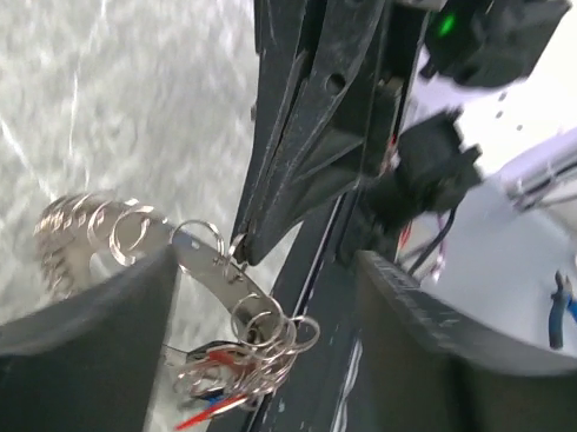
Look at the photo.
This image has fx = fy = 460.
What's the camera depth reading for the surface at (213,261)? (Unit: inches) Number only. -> 7.5
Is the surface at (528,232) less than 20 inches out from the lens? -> no
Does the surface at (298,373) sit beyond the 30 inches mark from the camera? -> no
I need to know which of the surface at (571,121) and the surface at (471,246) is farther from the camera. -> surface at (471,246)
